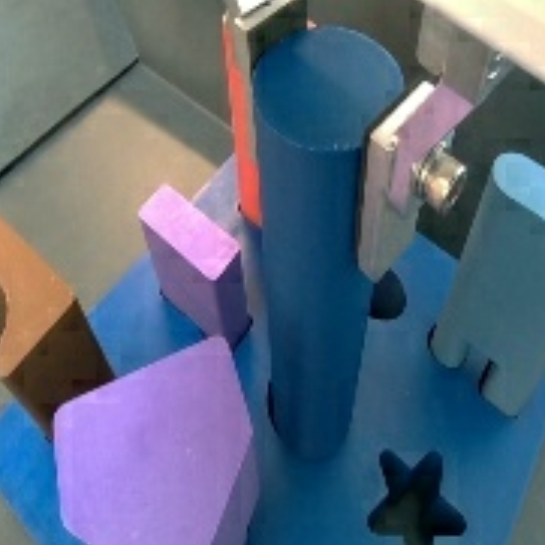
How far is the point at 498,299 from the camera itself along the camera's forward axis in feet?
0.655

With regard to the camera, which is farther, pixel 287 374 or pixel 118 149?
pixel 118 149

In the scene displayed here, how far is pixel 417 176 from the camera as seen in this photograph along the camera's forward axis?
10.6 cm

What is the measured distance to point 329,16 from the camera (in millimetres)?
305

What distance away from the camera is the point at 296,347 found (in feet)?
0.548

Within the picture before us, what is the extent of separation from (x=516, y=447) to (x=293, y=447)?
4.46 inches

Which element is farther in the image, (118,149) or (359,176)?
(118,149)

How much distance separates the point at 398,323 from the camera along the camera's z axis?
263mm

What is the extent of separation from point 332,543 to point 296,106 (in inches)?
6.23

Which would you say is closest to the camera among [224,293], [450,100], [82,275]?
[450,100]

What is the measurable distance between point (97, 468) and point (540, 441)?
8.28 inches

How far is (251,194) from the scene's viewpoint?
28.0cm

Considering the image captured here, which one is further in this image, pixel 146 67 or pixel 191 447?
pixel 146 67

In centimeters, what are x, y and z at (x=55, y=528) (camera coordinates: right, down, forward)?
(-10.0, 8.9, 22.1)

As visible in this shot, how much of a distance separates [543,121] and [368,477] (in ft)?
0.581

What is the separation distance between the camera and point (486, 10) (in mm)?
70

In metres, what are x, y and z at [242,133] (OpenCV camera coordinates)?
(-0.016, -0.055, 0.252)

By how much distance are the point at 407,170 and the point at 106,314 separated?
0.212 meters

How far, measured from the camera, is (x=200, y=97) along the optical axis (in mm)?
422

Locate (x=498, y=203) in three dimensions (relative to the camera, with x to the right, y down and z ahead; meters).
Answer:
(0.087, -0.020, 0.176)

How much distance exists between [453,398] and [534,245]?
0.293ft

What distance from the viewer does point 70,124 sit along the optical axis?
420 mm

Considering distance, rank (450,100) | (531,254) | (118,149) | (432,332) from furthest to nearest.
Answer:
(118,149) > (432,332) > (531,254) > (450,100)
